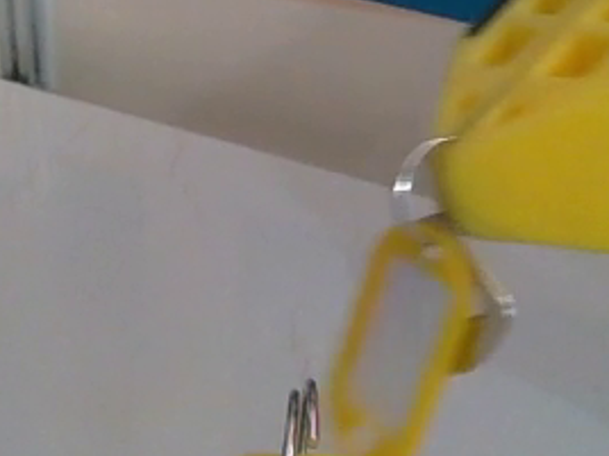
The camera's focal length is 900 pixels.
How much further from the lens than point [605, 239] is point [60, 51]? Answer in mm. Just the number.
719

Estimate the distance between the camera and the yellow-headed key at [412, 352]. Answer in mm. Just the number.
153

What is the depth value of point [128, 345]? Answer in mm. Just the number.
564

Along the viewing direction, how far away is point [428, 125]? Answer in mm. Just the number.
764

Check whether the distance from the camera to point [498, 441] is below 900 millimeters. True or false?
true

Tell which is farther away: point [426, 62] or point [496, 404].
point [426, 62]

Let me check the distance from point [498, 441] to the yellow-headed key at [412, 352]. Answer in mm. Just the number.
403

